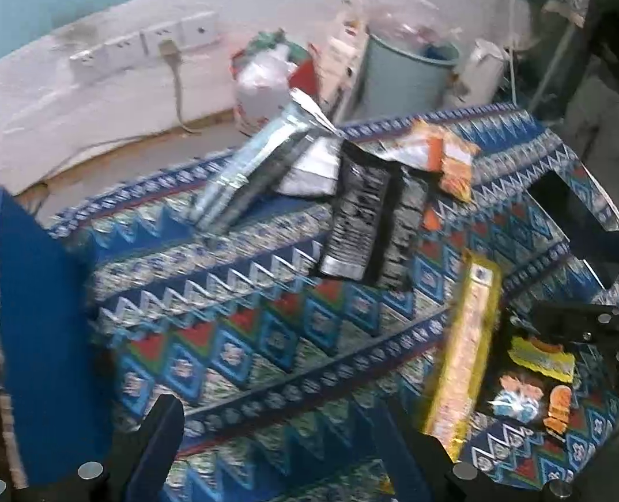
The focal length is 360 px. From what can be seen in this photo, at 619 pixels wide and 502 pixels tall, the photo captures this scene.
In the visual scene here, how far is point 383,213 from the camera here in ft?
0.85

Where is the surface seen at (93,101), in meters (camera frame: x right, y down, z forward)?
(-0.490, -0.379, 0.672)

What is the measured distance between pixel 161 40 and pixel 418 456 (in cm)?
85.2

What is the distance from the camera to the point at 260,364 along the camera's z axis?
0.23 metres

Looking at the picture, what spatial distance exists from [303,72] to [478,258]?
560 mm

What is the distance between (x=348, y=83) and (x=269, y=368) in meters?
0.78

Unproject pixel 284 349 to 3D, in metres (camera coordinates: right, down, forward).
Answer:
(-0.017, 0.070, 0.244)

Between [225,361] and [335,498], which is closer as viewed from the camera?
[335,498]

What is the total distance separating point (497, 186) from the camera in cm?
36.7

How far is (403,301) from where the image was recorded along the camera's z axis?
0.28 metres

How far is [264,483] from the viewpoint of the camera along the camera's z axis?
0.19 m

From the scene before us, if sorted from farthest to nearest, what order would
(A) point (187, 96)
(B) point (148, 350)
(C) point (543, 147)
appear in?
(A) point (187, 96) → (C) point (543, 147) → (B) point (148, 350)

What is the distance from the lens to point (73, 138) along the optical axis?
714mm

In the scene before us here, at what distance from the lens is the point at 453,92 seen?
105.8cm

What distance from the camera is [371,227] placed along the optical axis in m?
0.26

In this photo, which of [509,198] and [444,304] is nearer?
[444,304]

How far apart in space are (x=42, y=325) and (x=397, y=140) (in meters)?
0.35

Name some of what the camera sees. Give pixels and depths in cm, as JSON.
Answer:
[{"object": "patterned cloth", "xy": [278, 335], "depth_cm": 25.0}, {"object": "box", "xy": [47, 335], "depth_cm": 15.7}]
